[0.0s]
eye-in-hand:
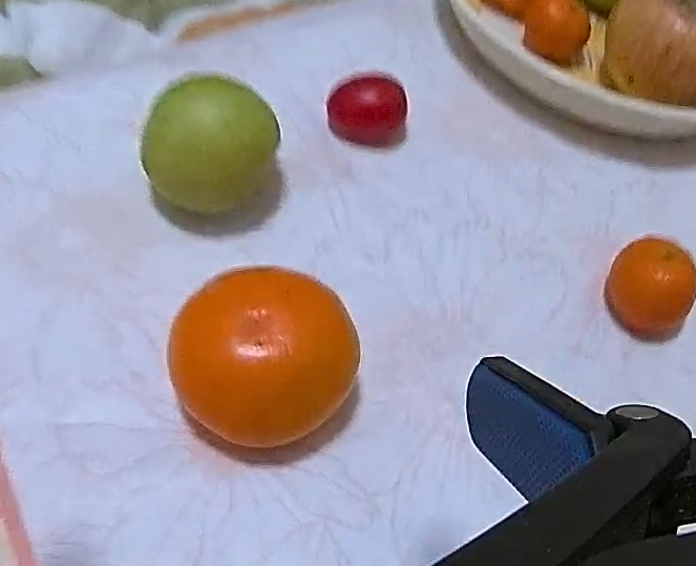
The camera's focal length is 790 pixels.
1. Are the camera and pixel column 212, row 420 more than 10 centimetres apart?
yes
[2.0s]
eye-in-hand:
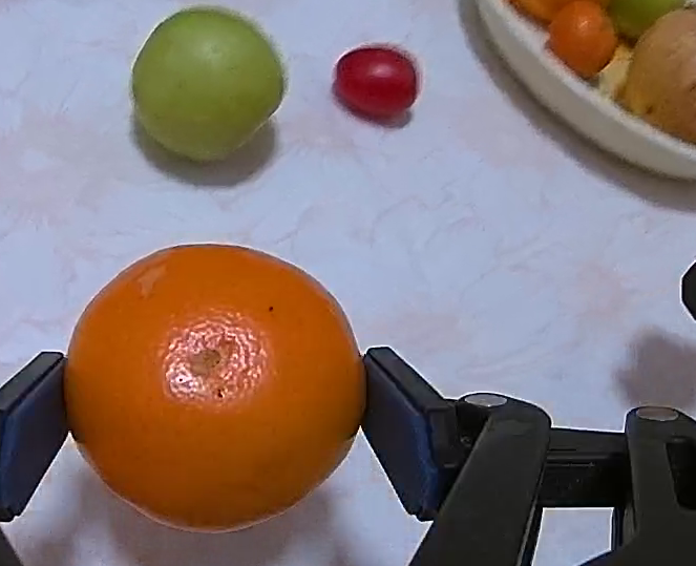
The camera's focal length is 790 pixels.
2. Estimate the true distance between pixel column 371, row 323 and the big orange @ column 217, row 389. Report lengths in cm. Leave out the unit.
13.6
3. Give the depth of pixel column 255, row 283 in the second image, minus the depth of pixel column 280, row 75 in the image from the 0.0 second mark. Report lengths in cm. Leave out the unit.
-22.2
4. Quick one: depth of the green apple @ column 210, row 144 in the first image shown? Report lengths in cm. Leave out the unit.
27.5
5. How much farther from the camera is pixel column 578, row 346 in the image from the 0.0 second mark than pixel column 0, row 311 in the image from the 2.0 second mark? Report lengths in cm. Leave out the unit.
7.5
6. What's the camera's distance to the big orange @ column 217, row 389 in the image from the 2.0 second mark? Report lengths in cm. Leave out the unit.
12.9
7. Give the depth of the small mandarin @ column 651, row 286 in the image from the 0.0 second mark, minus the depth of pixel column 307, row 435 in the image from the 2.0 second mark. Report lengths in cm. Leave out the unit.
15.1
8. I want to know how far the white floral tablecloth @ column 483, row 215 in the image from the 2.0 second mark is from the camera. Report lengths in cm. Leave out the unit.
30.8
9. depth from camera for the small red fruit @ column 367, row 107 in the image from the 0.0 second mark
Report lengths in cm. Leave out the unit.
33.0
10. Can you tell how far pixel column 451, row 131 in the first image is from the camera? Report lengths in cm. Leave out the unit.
35.6
